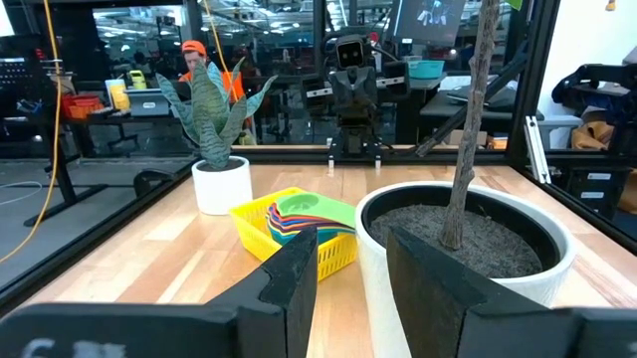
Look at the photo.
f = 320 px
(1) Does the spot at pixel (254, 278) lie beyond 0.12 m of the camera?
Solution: no
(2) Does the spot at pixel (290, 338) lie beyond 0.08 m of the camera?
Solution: no
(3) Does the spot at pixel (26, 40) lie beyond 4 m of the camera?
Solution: no
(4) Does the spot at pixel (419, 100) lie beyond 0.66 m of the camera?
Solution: yes
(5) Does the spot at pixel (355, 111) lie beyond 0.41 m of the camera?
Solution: yes
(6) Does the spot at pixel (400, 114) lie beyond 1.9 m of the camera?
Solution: no
